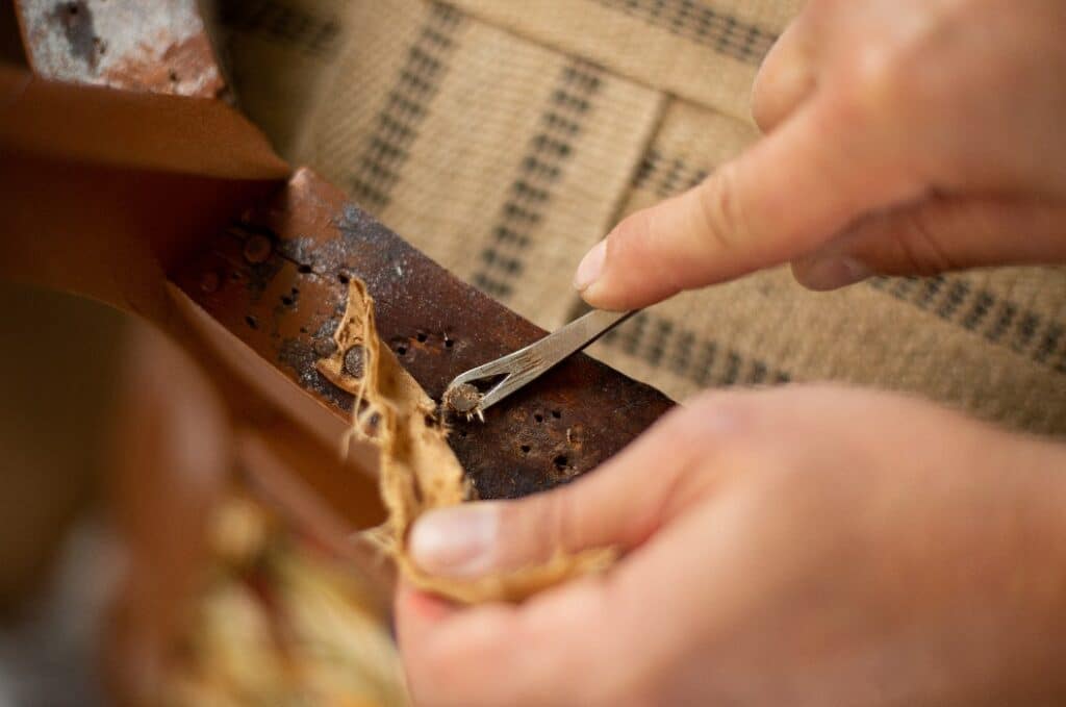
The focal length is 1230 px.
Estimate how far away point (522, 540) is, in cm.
22.7
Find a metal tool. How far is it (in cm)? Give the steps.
Position in the image: (526, 362)
Edge pixels: (445, 405), (634, 311)
Apparent size = √((634 - 445)² + (405 - 311)²) = 211 px
Real size ≈ 4.8 cm
Distance = focal length · real size / apparent size = 1230 · 4.8 / 211 = 28.0 cm
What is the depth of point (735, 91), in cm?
38.5
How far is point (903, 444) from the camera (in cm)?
22.4
